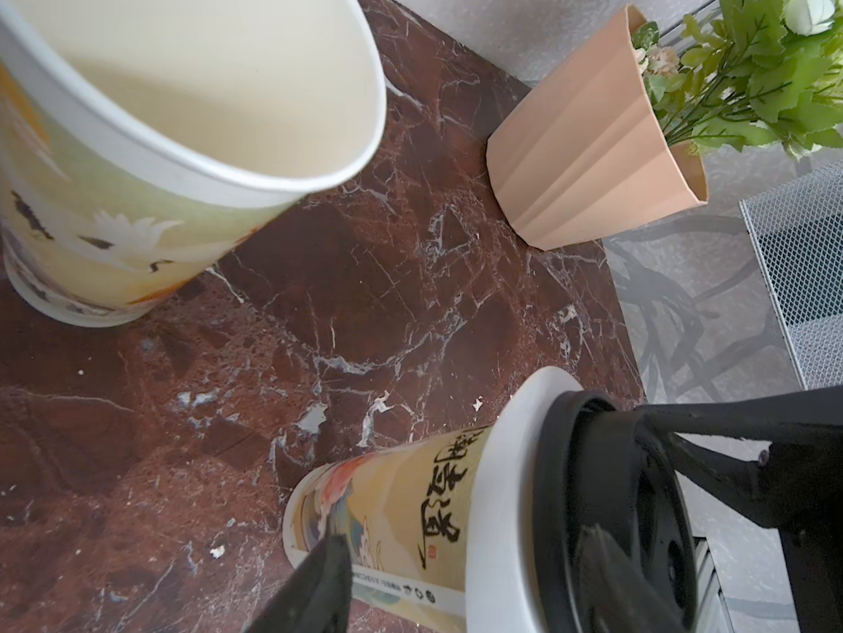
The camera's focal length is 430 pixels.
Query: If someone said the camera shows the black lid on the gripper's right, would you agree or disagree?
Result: Agree.
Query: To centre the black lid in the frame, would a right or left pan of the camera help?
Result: Right.
